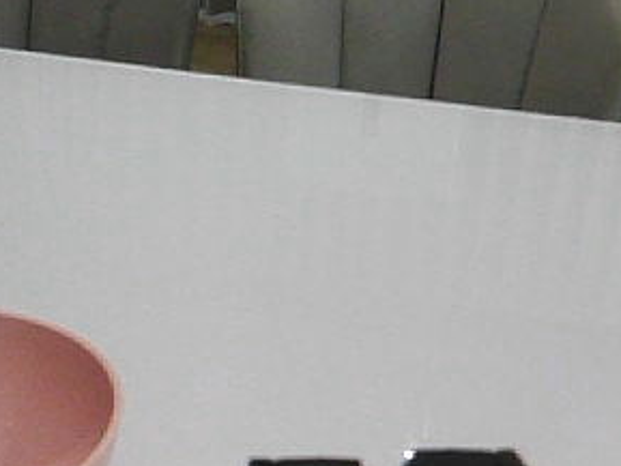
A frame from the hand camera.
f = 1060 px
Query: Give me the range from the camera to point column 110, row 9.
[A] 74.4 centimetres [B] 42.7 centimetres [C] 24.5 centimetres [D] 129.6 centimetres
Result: D
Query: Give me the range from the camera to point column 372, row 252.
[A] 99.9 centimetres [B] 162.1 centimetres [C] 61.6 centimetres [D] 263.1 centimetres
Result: C
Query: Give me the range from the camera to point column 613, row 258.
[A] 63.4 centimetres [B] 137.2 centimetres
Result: A
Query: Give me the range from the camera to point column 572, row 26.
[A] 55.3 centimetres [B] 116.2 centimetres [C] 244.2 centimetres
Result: B
